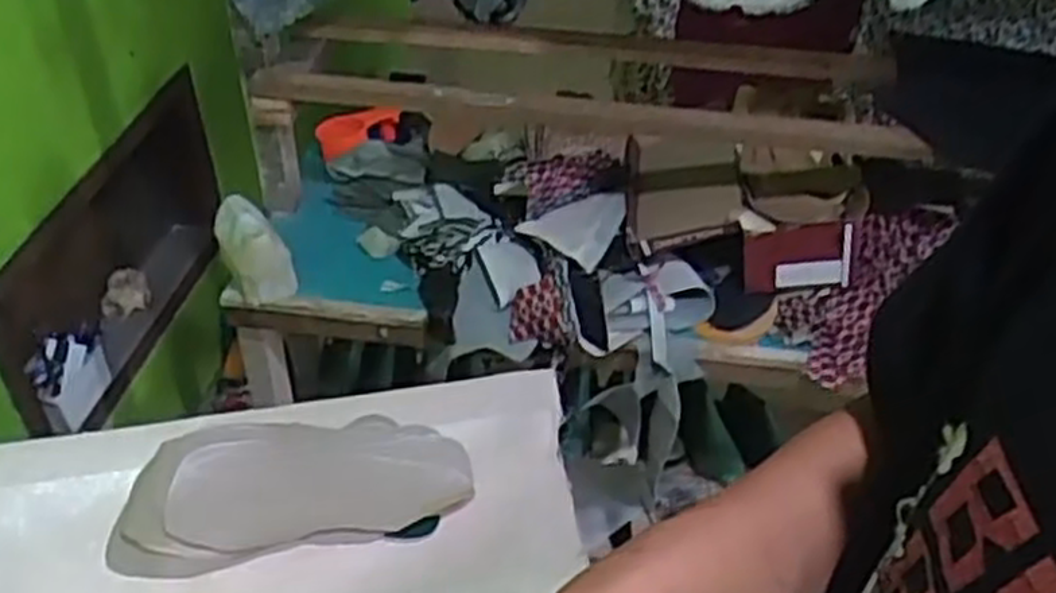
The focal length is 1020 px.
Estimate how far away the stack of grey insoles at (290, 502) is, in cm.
93.9
